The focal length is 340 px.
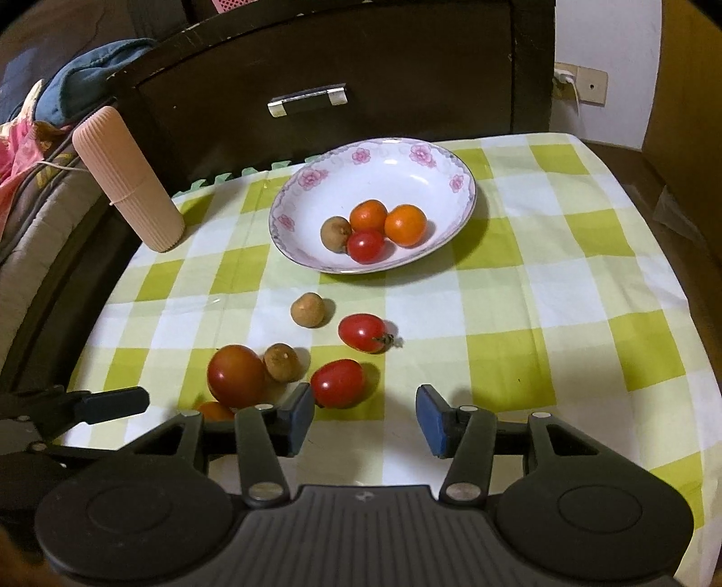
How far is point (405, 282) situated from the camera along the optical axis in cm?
25.9

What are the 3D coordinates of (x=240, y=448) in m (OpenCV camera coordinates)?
(-0.029, 0.032, 0.072)

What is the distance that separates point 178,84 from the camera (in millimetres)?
294

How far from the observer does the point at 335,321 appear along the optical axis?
0.831ft

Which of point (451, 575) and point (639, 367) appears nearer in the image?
point (451, 575)

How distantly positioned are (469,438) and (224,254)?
1.022ft

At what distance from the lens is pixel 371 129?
1.146 ft

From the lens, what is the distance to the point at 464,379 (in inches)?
8.18

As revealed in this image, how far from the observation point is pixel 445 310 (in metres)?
0.238

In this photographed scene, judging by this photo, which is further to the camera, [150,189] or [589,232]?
[150,189]

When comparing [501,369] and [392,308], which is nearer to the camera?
[501,369]

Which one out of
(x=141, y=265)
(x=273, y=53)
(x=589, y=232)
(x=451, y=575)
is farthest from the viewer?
(x=141, y=265)

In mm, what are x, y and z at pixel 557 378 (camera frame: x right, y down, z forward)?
(127, 42, 192)

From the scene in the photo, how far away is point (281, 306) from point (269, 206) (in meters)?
0.142

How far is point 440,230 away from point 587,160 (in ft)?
0.701

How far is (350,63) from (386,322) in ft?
0.894

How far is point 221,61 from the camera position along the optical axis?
0.905 feet

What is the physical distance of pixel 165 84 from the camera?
29.2 cm

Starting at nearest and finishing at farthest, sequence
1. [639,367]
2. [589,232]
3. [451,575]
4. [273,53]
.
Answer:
[451,575] < [639,367] < [589,232] < [273,53]

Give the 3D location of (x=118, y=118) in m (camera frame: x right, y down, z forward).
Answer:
(-0.242, -0.193, 0.223)

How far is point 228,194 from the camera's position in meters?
0.381

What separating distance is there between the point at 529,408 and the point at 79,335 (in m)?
0.457

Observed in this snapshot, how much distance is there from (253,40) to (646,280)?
0.444 metres
